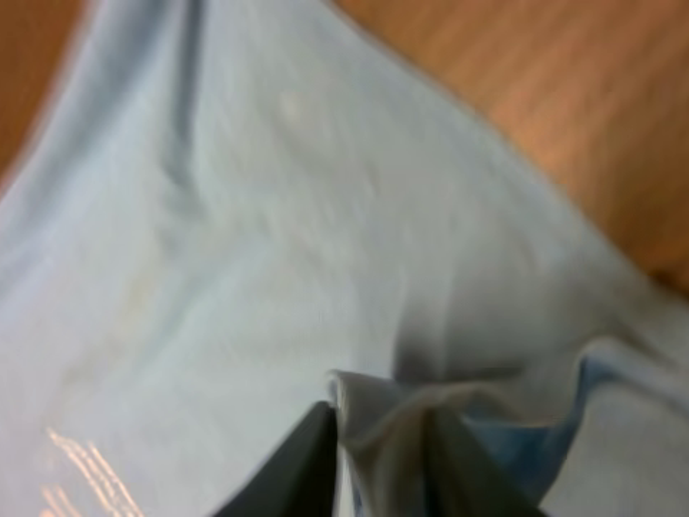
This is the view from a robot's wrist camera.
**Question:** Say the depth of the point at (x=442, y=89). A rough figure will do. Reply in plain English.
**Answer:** The camera's distance to the point at (x=442, y=89) comes out to 15cm.

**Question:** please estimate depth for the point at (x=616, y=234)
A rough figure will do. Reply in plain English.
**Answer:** From the viewpoint of this photo, the point at (x=616, y=234) is 13cm away.

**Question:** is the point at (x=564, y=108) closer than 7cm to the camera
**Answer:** No

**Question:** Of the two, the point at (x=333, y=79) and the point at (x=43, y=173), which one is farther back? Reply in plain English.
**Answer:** Of the pair the point at (x=333, y=79) and the point at (x=43, y=173), the one farther out is the point at (x=43, y=173).

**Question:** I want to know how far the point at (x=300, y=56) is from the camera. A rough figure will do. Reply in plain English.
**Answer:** In camera coordinates, the point at (x=300, y=56) has a depth of 17cm.

